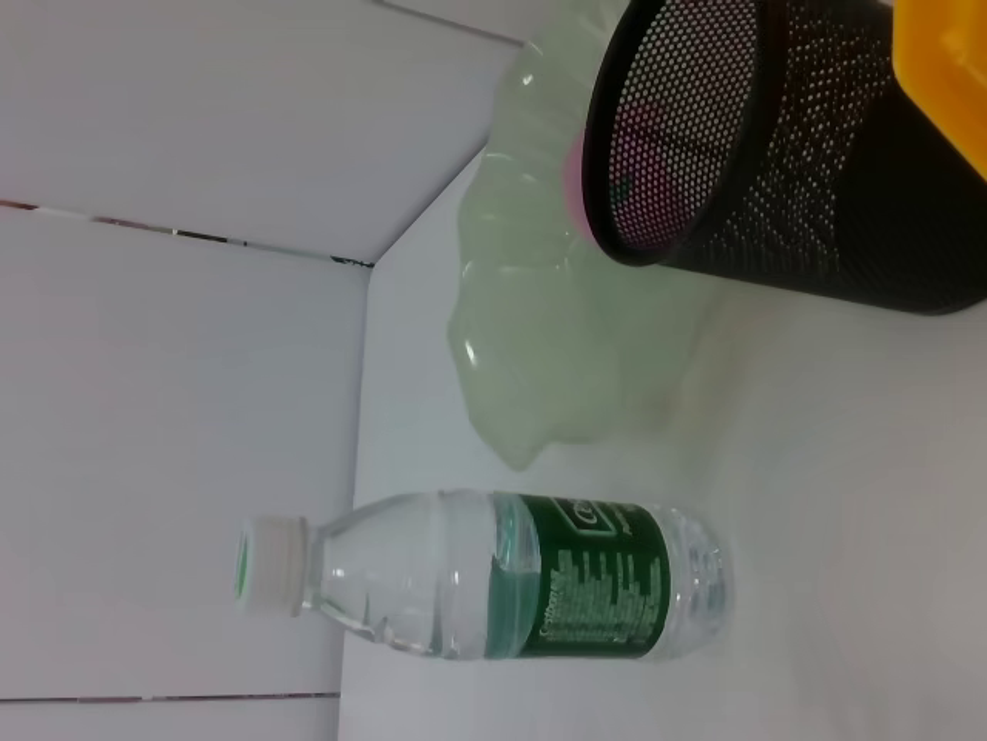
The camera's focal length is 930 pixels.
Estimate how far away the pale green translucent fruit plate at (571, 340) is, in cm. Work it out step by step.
True span ~ 18.6 cm
Edge pixels: (505, 76), (616, 426)
Apparent span = sqrt((616 - 505)**2 + (426 - 76)**2) = 367 px
Depth = focal length * true span / apparent span = 930 * 18.6 / 367 = 47.1 cm
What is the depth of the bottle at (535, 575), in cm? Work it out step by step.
True span ~ 17.7 cm
Edge pixels: (238, 575), (728, 575)
Apparent span = 728 - 238 = 490 px
Depth = focal length * true span / apparent span = 930 * 17.7 / 490 = 33.6 cm
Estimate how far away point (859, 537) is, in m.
0.30
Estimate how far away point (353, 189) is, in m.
0.74
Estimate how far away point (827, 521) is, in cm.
31.1
